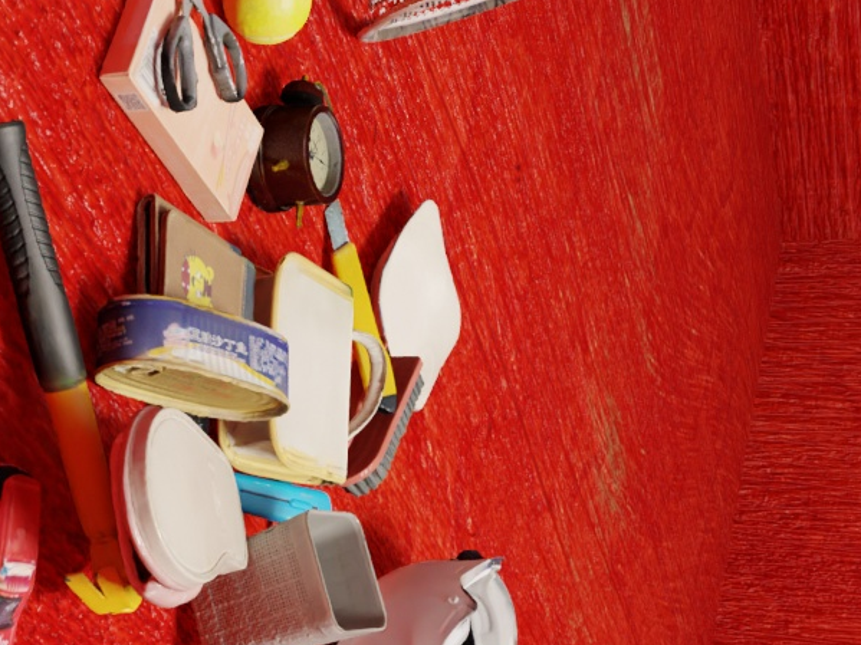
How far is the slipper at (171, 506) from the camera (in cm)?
80.4
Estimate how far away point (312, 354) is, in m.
0.997
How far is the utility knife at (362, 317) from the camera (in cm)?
112.7
